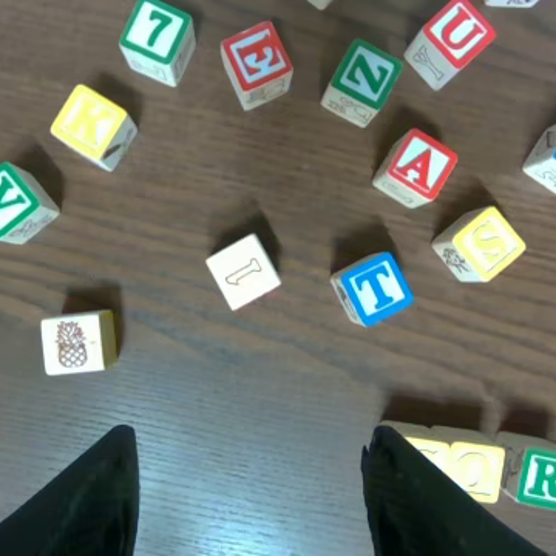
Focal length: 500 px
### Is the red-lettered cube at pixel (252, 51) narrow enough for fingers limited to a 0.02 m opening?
No.

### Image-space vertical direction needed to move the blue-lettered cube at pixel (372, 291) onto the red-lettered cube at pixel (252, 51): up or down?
Up.

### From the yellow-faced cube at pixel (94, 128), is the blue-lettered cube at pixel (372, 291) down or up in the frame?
Down.

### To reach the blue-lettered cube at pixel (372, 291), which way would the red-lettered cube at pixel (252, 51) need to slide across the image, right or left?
Right.

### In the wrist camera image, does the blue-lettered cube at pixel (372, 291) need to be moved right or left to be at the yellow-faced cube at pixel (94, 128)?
Left.

